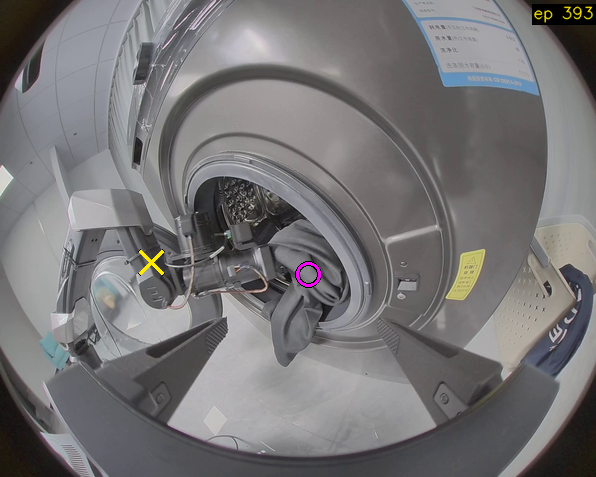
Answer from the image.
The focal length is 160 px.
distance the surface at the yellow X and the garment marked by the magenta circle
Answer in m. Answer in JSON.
{"answer_m": 0.220}
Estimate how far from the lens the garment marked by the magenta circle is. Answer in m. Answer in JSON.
{"answer_m": 0.214}
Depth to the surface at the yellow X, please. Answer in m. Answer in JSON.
{"answer_m": 0.174}
